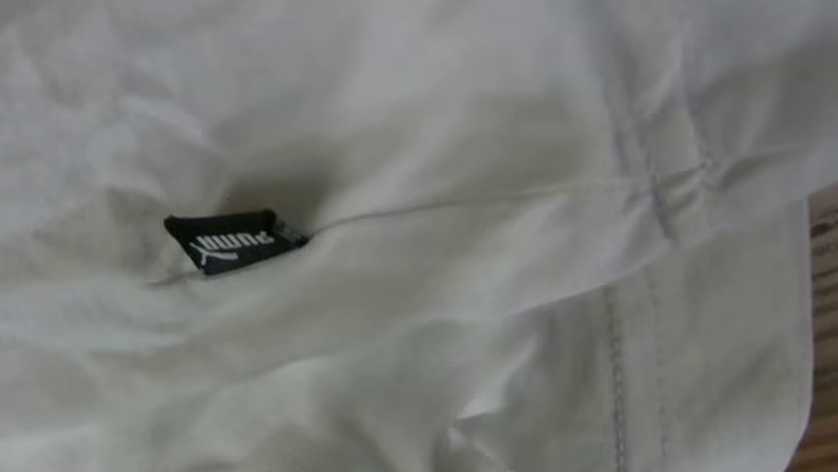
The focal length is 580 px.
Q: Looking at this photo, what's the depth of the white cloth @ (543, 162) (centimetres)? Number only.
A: 9.2
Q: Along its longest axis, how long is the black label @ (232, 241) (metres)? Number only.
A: 0.022
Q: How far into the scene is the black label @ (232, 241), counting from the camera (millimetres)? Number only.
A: 98
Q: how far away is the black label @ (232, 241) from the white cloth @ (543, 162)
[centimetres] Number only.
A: 5.3
